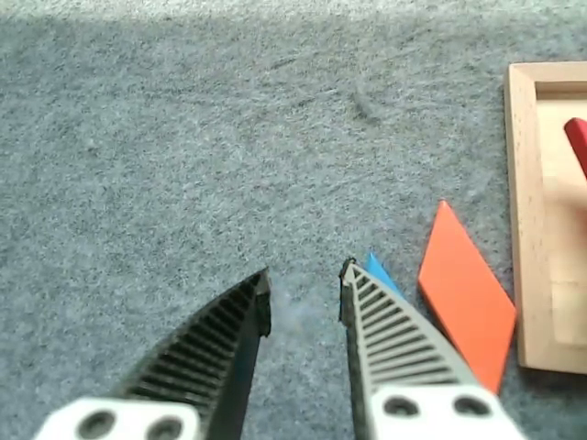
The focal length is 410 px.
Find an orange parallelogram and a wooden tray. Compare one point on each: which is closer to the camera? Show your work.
Orange parallelogram: pixel (473, 309), depth ~ 14.5 cm
Wooden tray: pixel (545, 92), depth ~ 16.9 cm
Comparison: 14.5 < 16.9
Answer: orange parallelogram
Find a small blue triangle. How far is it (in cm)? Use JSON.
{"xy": [371, 260], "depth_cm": 15.7}
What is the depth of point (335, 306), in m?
0.164
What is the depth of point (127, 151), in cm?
20.8
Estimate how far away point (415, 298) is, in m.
0.159
